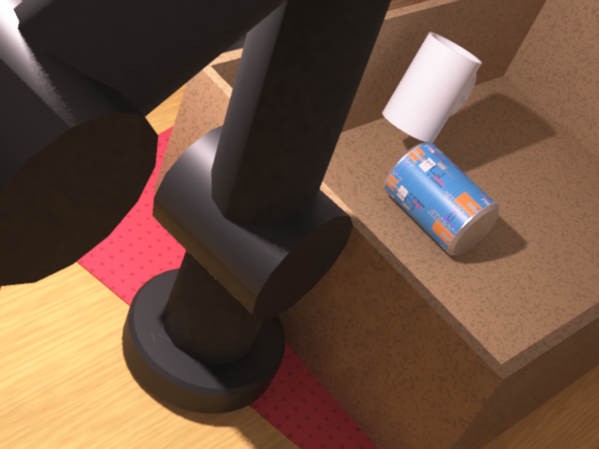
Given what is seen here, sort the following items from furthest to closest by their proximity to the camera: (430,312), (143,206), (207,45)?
(143,206) → (430,312) → (207,45)

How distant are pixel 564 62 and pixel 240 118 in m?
0.761

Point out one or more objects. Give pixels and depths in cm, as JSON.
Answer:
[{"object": "mug", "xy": [432, 88], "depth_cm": 112.8}]

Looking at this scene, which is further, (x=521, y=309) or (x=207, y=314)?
(x=521, y=309)

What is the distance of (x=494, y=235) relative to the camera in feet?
3.949

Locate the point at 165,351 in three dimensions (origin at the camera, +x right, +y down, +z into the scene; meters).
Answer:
(-0.114, 0.108, 0.902)

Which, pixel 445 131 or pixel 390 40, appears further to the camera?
pixel 445 131

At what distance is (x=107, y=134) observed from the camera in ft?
1.627

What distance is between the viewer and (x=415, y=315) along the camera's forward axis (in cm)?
86.1

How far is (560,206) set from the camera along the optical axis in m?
1.282

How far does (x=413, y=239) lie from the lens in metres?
1.153

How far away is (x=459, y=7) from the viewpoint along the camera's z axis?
1.219 metres

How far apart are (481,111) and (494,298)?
33.2 centimetres

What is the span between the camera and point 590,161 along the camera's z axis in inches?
53.98

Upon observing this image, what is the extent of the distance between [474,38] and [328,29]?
694 mm

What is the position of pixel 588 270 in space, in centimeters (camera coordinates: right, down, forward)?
(32.9, 5.3, 121.3)

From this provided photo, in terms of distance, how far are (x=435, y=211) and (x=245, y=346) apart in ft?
1.003

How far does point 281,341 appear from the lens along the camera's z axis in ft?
3.117
